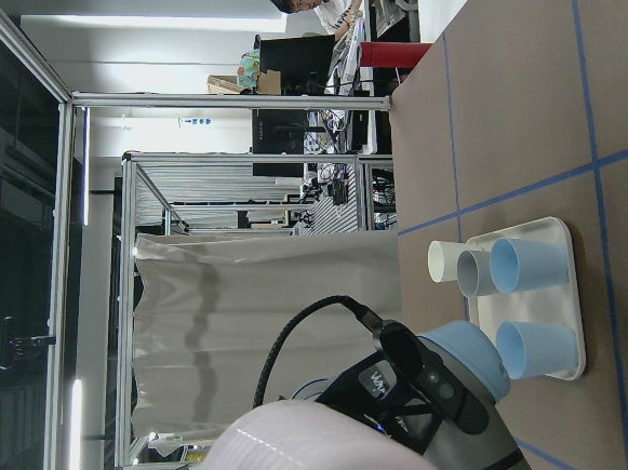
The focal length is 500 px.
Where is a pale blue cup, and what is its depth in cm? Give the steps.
Position in the image: (525, 265)
Edges: (528, 240), (530, 289)
Span in pixels = √((530 - 528)² + (289 - 240)²) = 49 px
Real span ≈ 6.6 cm
Depth = focal length · real span / span in pixels = 500 · 6.6 / 49 = 67.3 cm
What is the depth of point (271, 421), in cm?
23.0
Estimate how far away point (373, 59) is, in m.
1.323
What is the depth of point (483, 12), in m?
0.902
